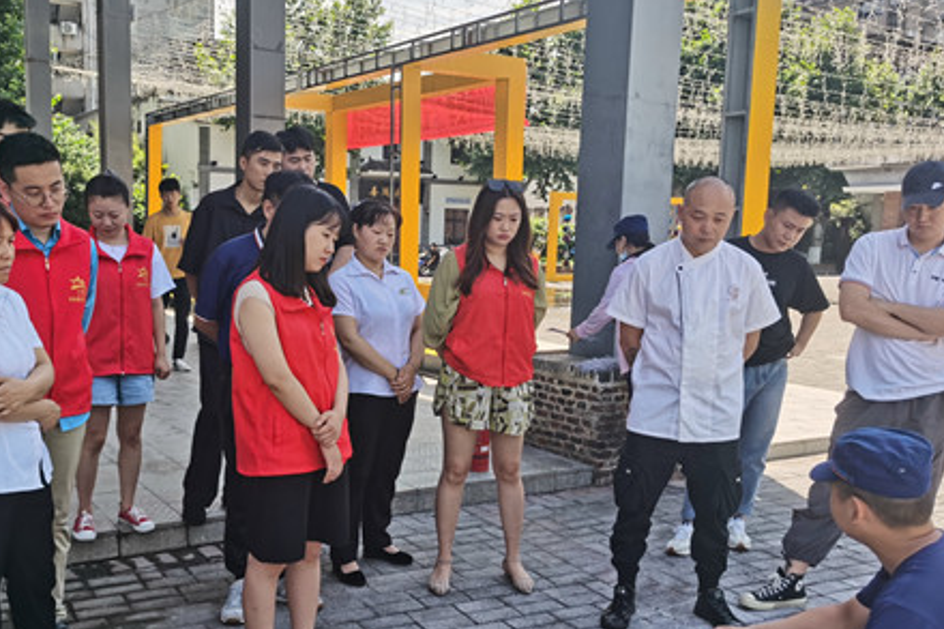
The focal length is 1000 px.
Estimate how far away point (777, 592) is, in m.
3.973
